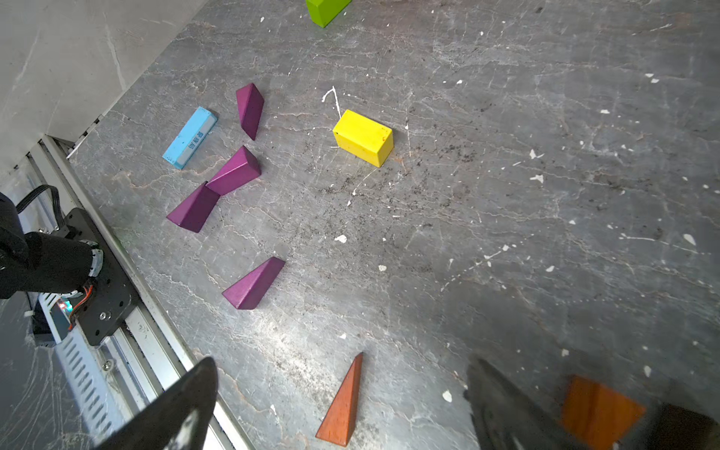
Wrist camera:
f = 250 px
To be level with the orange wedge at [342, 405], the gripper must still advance 5.6 centimetres.
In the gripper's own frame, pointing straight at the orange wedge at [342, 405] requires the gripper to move down.
